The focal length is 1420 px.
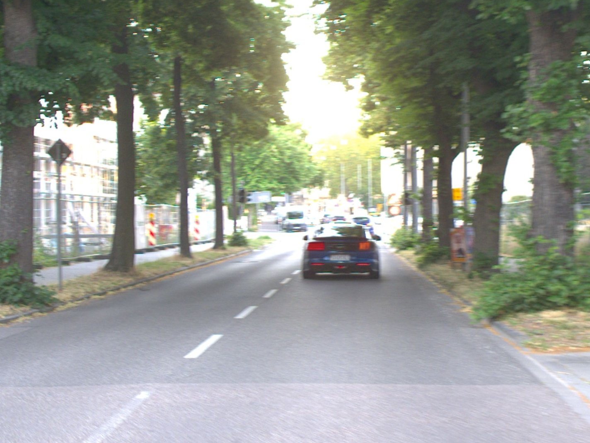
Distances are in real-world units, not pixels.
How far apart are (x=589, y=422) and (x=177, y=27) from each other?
29.7 m

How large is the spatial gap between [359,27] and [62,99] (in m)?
14.8

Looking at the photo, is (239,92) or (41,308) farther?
(239,92)

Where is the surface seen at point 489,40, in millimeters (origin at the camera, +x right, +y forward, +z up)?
(3885, 28397, 3594)

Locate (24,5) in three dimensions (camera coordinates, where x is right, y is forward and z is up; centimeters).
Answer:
(-450, 2357, 356)

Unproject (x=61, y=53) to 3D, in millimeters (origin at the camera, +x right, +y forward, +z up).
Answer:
(-3998, 24304, 2856)

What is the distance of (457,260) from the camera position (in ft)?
133

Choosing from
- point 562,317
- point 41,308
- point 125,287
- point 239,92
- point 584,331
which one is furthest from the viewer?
point 239,92

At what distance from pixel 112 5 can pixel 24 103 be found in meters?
3.74

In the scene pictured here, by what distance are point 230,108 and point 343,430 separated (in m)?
49.3

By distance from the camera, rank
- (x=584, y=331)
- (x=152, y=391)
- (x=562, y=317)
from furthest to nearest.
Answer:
(x=562, y=317), (x=584, y=331), (x=152, y=391)

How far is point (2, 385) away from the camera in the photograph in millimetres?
12645

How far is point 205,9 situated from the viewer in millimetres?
38057

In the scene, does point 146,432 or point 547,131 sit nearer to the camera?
point 146,432

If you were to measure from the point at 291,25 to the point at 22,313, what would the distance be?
92.1ft

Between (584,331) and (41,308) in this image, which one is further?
(41,308)

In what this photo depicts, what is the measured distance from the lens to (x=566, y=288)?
18086 mm

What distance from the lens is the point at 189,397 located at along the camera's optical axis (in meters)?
11.5

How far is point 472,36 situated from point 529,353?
1434cm

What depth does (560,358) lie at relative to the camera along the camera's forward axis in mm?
14531

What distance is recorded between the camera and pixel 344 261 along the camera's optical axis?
33.5 metres

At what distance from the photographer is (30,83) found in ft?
75.2

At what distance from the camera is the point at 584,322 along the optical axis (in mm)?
17538
